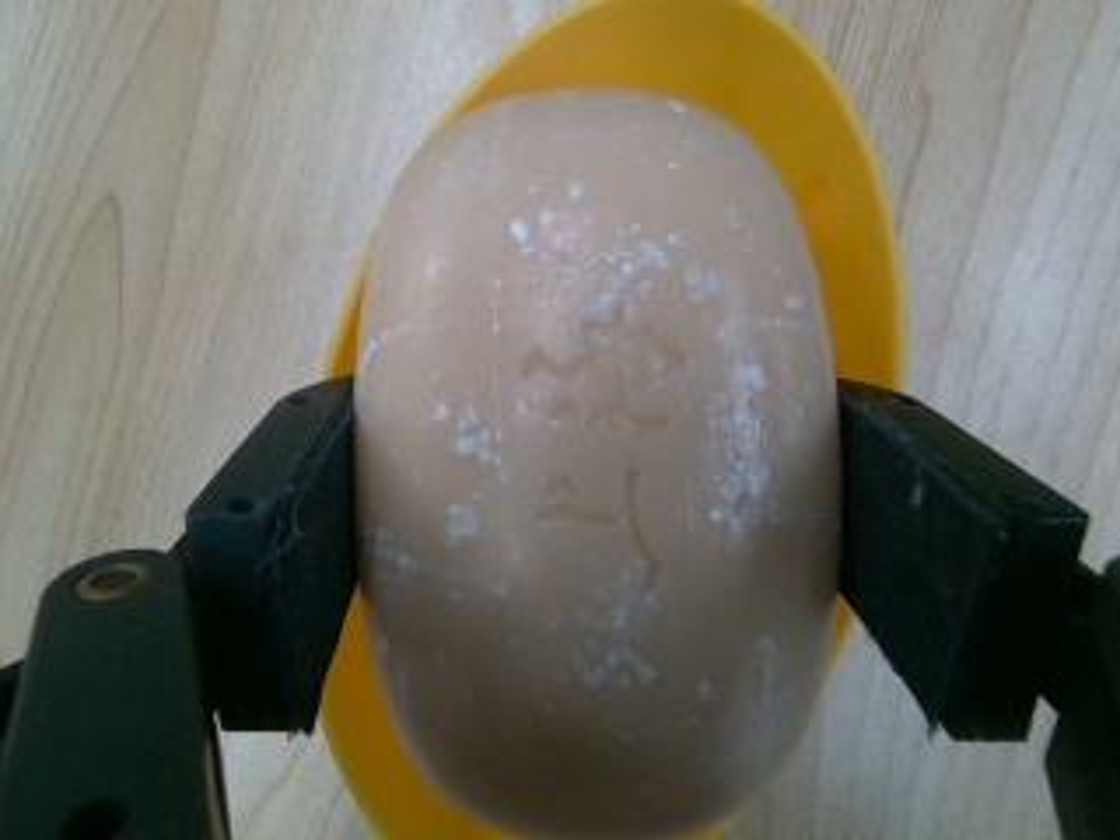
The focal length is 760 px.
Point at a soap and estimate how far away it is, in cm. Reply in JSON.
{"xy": [600, 425], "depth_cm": 6.7}
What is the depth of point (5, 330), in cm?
15.8
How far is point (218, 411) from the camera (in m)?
0.157
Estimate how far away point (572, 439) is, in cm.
6.7
